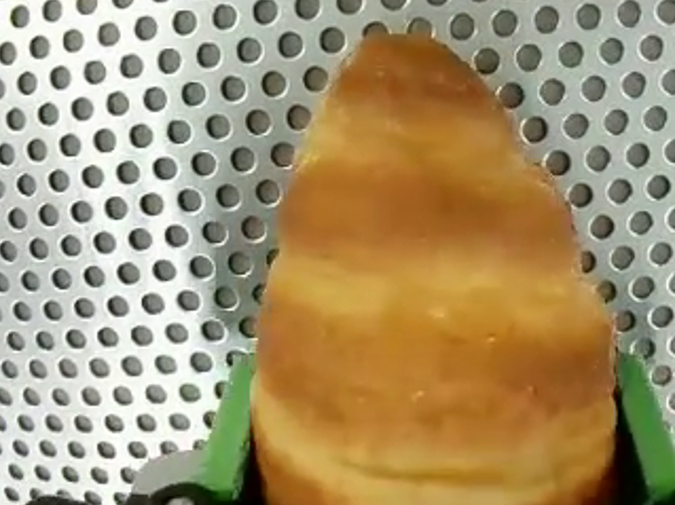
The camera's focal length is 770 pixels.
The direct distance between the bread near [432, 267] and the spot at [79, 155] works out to 8.8 centimeters.
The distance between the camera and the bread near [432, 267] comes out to 10.2 centimeters.
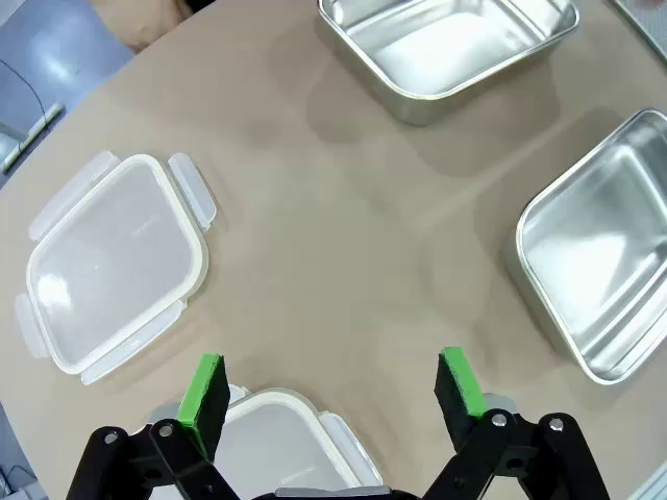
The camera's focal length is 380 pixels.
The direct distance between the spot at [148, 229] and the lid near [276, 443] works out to 18.7 centimeters.
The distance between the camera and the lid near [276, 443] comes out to 24.4 centimeters.
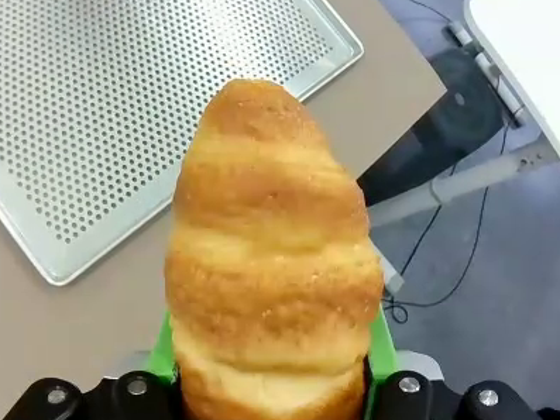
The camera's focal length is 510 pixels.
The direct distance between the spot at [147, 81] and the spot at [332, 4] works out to 24.3 centimeters.
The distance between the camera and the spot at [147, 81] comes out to 45.1 centimeters.
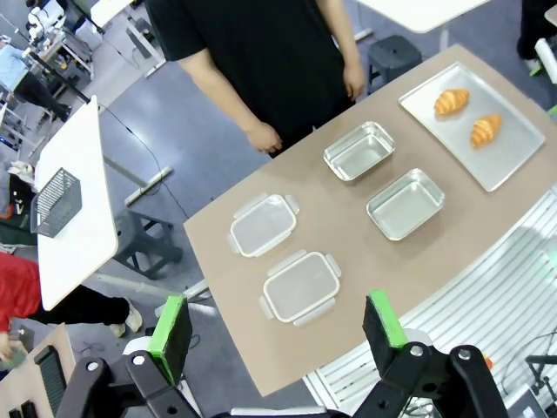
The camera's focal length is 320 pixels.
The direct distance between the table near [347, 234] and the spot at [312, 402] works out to 113.9 centimeters.
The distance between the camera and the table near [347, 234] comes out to 82.1 centimeters.
